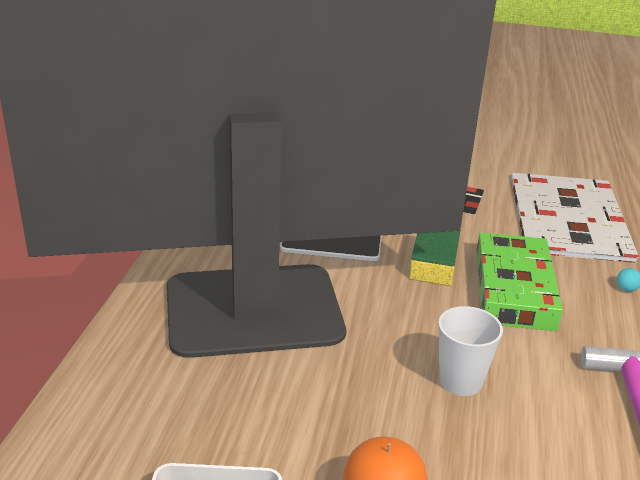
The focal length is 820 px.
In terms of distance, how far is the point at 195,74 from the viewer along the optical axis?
88.3cm

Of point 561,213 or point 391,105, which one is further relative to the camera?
point 561,213

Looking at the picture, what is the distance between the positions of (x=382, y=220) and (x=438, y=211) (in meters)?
0.07

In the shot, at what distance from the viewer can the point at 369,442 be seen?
2.596 feet

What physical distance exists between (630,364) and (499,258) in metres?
0.23

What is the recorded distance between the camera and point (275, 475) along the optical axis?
2.647ft

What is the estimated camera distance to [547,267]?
3.680ft

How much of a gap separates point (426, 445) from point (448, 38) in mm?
446

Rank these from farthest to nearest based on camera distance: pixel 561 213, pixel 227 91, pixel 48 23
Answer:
1. pixel 561 213
2. pixel 227 91
3. pixel 48 23

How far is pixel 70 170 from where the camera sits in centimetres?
91.7

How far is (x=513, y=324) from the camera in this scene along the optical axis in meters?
1.06

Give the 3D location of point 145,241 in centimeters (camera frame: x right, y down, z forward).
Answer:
(-20.8, 0.2, 98.3)

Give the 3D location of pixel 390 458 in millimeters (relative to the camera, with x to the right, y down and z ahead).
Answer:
(66, 204, 768)

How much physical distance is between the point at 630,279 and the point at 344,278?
0.39 m

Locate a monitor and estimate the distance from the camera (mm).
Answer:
(240, 141), 905 mm

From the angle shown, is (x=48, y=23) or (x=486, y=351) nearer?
(x=48, y=23)

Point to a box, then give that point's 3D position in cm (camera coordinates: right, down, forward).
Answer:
[518, 281], at (26.3, 5.5, 109.0)

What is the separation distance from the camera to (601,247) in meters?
1.22

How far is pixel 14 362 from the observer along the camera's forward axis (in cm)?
215.4
